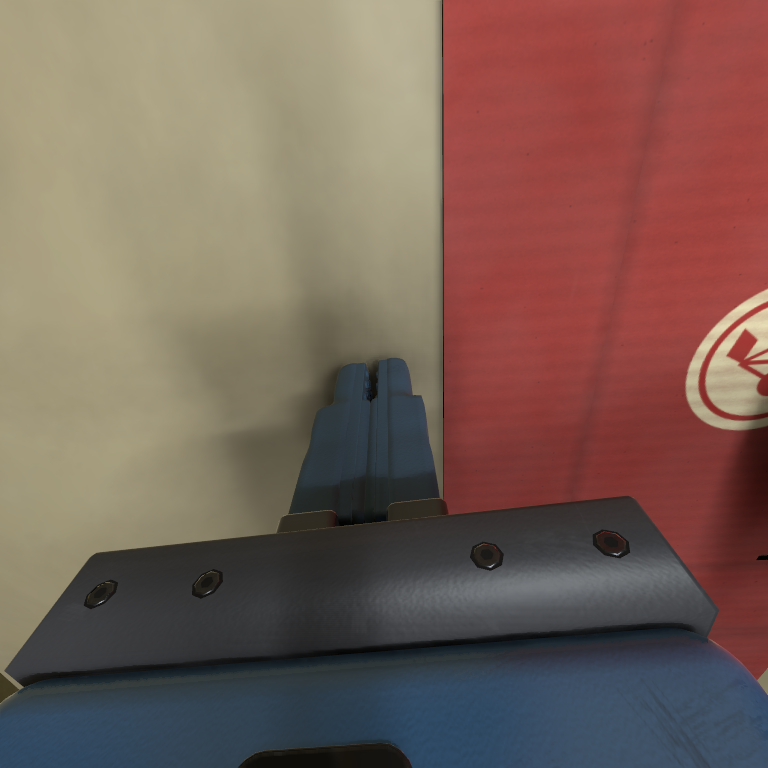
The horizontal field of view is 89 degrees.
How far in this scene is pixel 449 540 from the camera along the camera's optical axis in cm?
6.1

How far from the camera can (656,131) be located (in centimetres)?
12.0

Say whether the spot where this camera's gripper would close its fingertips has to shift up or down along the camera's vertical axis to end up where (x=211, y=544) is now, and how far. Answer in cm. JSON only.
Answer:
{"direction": "down", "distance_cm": 2.5}

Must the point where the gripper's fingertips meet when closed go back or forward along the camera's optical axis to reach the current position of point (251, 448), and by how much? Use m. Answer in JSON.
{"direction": "forward", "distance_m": 0.030}

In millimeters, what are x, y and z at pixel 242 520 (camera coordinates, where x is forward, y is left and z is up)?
(207, 75, -73)

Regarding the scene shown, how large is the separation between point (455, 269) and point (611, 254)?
5.5 cm

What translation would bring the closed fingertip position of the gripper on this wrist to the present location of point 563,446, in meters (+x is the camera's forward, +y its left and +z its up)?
(0.024, -0.084, -0.025)

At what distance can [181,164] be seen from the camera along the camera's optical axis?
5.02 inches

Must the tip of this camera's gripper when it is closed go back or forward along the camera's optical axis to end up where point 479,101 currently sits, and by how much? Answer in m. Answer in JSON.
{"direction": "back", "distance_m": 0.037}

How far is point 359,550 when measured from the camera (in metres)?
0.062

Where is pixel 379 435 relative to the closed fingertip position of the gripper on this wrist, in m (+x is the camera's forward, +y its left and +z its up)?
(-0.049, -0.001, -0.011)

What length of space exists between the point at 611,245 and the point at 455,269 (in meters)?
0.054

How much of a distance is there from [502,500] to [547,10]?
183mm

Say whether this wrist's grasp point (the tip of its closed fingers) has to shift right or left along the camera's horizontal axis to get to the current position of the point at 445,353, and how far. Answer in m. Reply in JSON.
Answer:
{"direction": "right", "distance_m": 0.027}

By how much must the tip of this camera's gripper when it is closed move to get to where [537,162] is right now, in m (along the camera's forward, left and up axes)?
(-0.030, -0.051, 0.073)

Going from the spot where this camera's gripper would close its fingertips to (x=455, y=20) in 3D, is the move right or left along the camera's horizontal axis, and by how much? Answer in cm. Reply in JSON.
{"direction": "right", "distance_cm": 2.2}

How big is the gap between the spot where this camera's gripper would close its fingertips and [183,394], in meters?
0.087

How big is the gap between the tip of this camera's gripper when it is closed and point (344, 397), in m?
0.030

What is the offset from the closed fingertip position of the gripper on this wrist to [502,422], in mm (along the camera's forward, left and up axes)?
(18, -55, -14)

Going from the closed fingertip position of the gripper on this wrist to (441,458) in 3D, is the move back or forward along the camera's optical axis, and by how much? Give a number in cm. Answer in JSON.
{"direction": "forward", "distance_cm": 3.2}
